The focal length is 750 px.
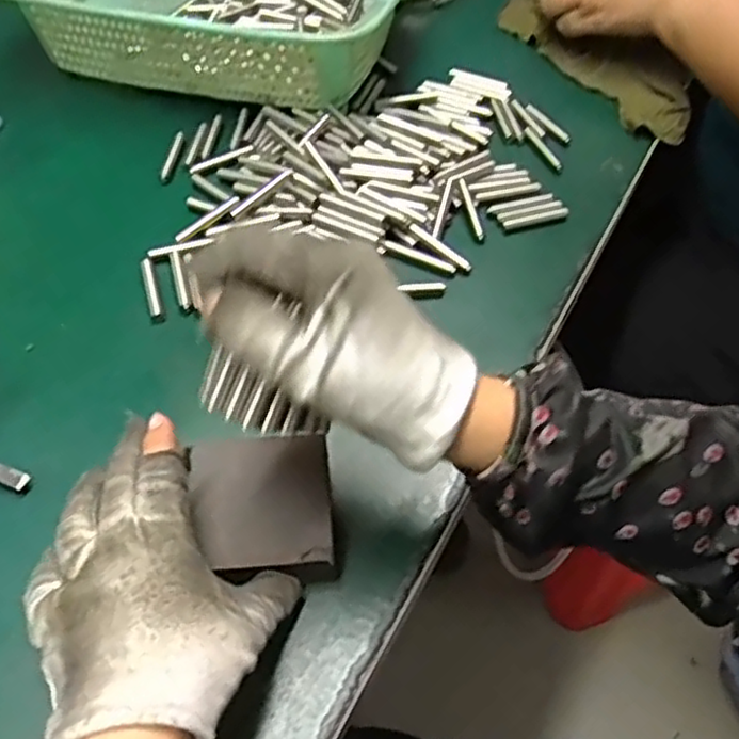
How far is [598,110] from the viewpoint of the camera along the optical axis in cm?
61.9

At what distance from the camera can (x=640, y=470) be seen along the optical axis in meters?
0.295

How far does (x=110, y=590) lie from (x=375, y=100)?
0.427 m

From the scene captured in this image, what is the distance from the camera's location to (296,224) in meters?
0.497

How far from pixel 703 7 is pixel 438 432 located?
0.459m

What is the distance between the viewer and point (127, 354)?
43.3 cm

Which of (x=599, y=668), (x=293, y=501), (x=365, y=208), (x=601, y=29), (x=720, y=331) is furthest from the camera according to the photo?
(x=599, y=668)

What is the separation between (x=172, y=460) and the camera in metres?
0.328

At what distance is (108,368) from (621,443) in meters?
0.283

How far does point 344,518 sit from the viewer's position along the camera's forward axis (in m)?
0.379

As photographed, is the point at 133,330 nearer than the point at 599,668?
Yes

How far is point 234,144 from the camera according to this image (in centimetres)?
55.9

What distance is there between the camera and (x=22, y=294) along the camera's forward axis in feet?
1.527

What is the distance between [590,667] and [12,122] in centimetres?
96.3

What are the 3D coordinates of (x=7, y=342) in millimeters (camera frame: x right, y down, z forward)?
(-206, -14, 440)

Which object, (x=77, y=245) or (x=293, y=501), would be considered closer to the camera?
(x=293, y=501)

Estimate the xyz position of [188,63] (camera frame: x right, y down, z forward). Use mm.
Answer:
(-133, -225, 571)

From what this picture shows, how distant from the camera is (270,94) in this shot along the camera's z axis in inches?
22.21

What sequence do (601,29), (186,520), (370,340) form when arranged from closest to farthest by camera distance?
(370,340) → (186,520) → (601,29)

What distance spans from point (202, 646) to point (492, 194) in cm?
36.4

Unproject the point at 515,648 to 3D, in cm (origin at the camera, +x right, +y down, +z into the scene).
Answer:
(21.4, 40.9, 106.4)

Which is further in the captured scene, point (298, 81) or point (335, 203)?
point (298, 81)

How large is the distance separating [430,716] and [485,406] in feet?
2.947
